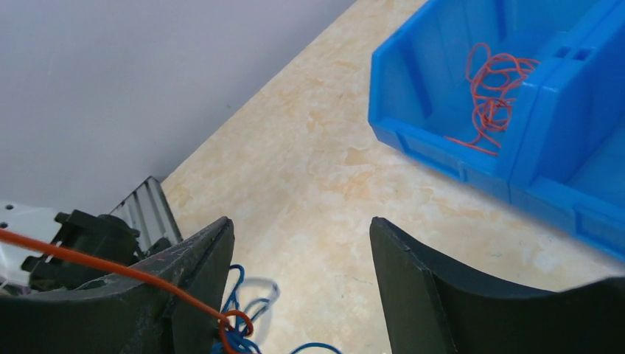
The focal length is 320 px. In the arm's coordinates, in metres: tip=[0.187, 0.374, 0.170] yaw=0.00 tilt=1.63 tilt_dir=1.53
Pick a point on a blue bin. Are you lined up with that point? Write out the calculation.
Blue bin: at (554, 32)
Where the gripper would land if it went straight down: (400, 330)
Offset right in the image ≈ 0.236 m
Offset up in the image ≈ 0.266 m
Image right, in the arm's axes = (cos(yaw), sin(yaw)) = (cos(0.00), sin(0.00)) = (1.000, 0.000)
Image up, in the arm's axes = (-sin(yaw), cos(yaw)) = (0.000, 1.000)
Move = offset right · image right + offset up · image up = 0.236 · (1.000, 0.000) + 0.266 · (0.000, 1.000) = (0.236, 0.266) m
New position = tip + move = (0.187, 0.374) + (0.236, 0.266) = (0.423, 0.640) m
Distance to move = √(0.236² + 0.266²) = 0.356 m
Lined up (within 0.02 m)? 0.356 ≥ 0.02, so no
